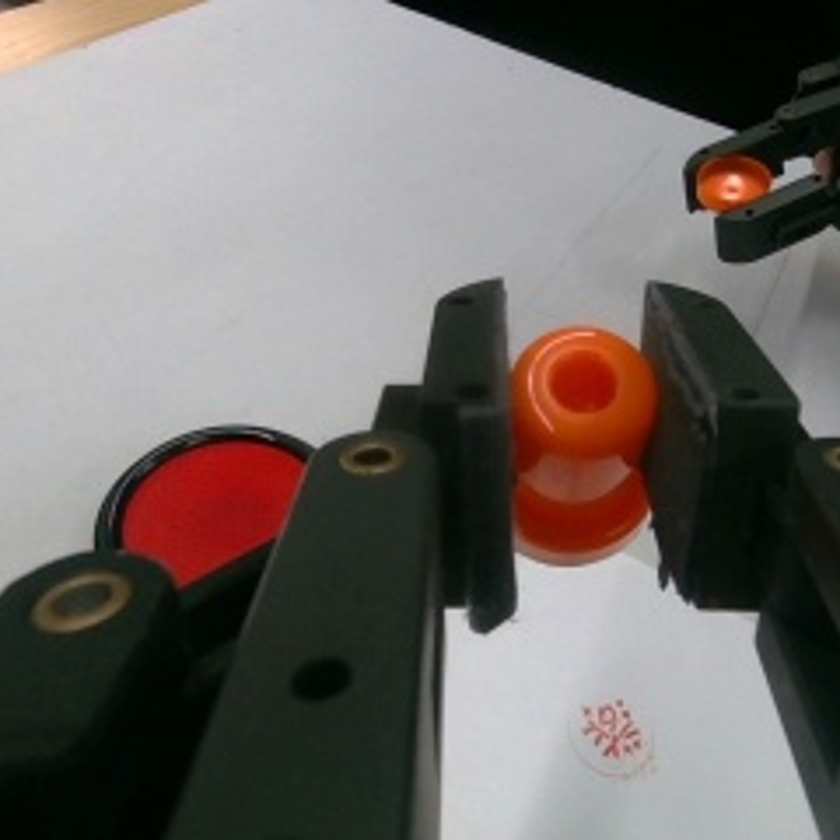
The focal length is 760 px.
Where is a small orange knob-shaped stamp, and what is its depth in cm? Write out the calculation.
Pixel: (579, 376)
Opposite edges: (584, 330), (584, 561)
Size in the image = 561 - 330 = 231 px
Real size ≈ 3.1 cm
Distance from the camera = focal length × real size / size in the image = 760 × 3.1 / 231 = 10.2 cm
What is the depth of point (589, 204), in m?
0.39
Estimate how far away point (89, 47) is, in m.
0.40
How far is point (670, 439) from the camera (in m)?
0.09
